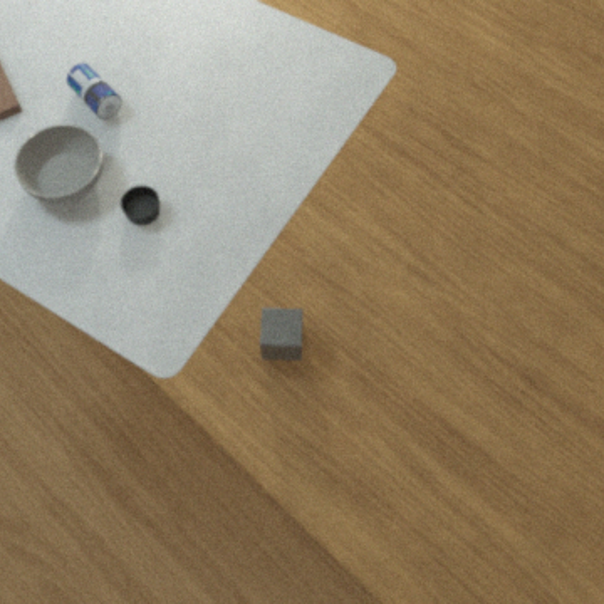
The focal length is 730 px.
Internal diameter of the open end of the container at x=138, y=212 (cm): 3.8
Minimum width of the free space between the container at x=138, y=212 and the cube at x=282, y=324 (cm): 16.0
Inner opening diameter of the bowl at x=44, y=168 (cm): 8.8
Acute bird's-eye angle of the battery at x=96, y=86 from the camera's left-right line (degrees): 49
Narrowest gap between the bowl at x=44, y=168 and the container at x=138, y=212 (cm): 3.1
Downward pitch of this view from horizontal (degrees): 65
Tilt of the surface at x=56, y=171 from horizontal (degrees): 0
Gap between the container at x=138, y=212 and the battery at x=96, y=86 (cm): 10.7
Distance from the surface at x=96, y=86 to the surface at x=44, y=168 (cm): 10.6
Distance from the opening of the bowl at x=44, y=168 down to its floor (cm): 2.8
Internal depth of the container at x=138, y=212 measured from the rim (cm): 1.4
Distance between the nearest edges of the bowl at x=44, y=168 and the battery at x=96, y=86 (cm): 3.2
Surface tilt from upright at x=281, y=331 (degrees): 90
